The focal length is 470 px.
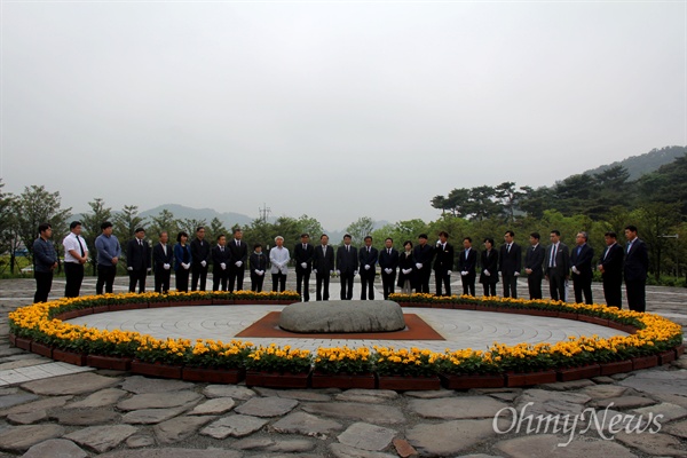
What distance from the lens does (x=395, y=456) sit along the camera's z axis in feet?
9.27

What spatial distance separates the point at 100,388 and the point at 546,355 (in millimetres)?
4105

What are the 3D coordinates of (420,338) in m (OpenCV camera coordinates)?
(1.05, 1.49, 6.38)

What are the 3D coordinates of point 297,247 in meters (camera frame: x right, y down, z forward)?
(-1.14, 0.47, 11.57)

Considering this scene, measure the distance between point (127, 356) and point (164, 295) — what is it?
542 cm

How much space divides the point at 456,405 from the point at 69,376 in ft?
11.8

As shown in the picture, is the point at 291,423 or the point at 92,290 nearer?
the point at 291,423

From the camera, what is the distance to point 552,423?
11.0ft

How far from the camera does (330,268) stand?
11312 millimetres

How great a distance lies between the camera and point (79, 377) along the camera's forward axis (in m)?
4.43

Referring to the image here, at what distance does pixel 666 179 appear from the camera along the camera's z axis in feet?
176

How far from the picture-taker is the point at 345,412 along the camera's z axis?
11.7 feet

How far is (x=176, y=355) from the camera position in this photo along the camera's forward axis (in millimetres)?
4484

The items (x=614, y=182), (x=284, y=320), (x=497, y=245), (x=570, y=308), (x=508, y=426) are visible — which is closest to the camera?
(x=508, y=426)

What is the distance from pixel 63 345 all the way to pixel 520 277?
27.4m

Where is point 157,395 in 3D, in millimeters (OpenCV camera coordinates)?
(-1553, 1391, 3914)

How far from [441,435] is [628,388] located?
221 cm

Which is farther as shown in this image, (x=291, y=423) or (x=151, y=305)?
(x=151, y=305)

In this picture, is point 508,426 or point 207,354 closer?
point 508,426

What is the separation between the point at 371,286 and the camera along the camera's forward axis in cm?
1108

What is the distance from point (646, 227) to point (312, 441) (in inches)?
1038

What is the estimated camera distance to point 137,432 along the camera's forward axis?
3119 millimetres

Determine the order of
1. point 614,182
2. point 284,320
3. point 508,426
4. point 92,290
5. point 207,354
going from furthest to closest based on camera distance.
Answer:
point 614,182 > point 92,290 > point 284,320 > point 207,354 > point 508,426
